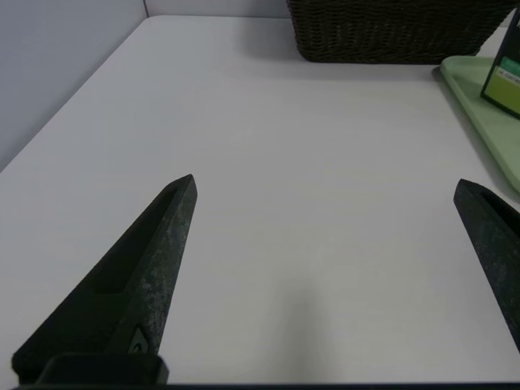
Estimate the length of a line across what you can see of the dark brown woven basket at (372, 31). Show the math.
True span ≈ 24.1 cm
Opposite edges: (294, 31), (493, 31)
Span in pixels = 493 − 294 = 199 px
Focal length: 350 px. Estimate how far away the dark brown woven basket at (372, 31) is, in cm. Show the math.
Depth = focal length × true span ÷ span in pixels = 350 × 24.1 ÷ 199 = 42.4 cm
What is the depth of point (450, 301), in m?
0.215
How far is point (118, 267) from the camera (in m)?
0.081
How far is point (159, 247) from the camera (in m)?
0.088
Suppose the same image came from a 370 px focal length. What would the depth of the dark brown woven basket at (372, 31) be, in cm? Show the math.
Depth = focal length × true span ÷ span in pixels = 370 × 24.1 ÷ 199 = 44.8 cm
